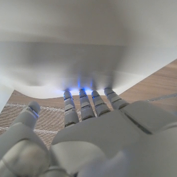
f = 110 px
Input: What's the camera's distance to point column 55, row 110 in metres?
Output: 0.596 m
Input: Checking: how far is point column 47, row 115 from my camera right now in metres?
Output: 0.582 m
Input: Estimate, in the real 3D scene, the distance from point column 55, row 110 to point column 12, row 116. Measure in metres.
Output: 0.217 m
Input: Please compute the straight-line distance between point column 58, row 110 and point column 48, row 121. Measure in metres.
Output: 0.071 m
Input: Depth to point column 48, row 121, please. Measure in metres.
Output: 0.575 m
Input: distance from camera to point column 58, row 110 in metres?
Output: 0.599 m
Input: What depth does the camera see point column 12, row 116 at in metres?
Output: 0.538 m
